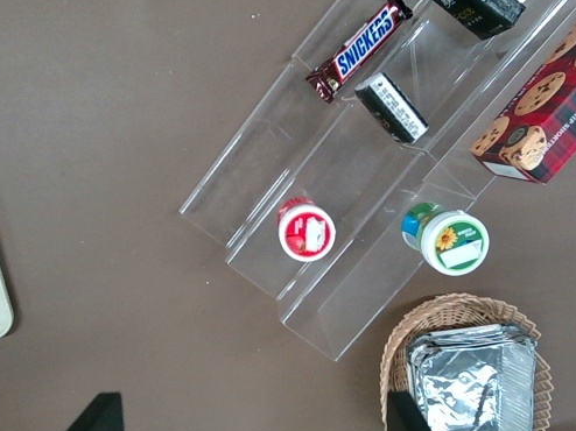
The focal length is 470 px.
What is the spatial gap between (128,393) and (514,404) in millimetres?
524

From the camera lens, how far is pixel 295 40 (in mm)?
566

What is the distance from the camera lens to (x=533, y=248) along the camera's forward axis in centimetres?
63.4

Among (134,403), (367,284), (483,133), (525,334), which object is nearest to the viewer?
(483,133)

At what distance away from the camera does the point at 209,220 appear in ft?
1.962

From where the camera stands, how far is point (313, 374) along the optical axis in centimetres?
64.7

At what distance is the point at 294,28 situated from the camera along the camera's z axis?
1.851 feet

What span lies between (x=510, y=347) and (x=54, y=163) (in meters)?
0.624

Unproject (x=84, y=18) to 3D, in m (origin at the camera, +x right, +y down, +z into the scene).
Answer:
(-0.234, -0.227, 0.547)

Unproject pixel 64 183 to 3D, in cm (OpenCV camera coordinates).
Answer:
(-27.8, -4.0, 58.1)

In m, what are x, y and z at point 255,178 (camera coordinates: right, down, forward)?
(-0.041, -0.047, 0.595)

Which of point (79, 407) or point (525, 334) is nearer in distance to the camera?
point (525, 334)

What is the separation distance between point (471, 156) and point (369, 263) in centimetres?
17.0

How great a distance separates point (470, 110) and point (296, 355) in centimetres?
38.7

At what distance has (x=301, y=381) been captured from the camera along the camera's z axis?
648 millimetres

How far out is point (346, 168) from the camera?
0.599m

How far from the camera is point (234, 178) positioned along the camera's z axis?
0.592m

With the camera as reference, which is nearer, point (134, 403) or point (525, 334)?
point (525, 334)

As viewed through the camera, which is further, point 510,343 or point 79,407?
point 79,407

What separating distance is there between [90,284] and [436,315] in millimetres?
463

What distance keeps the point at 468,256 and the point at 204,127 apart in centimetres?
35.3

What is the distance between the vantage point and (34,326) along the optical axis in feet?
2.015

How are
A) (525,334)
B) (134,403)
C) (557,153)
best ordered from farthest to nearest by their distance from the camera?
1. (134,403)
2. (525,334)
3. (557,153)
